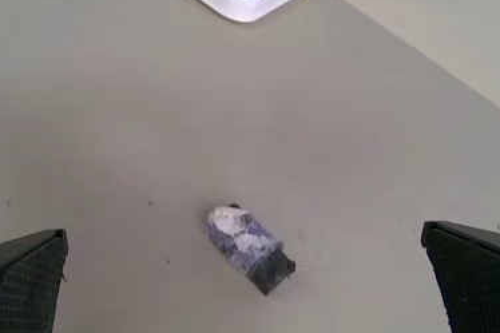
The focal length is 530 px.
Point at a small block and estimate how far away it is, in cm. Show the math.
Location: (249, 246)
Edge pixels: (211, 210), (284, 279)
Apparent size = sqrt((284 - 211)^2 + (279 - 210)^2) = 100 px
Real size: about 4.2 cm
Depth = focal length * real size / apparent size = 530 * 4.2 / 100 = 22.3 cm
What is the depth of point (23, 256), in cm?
8.2
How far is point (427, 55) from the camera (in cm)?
35.3
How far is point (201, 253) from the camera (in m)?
0.230
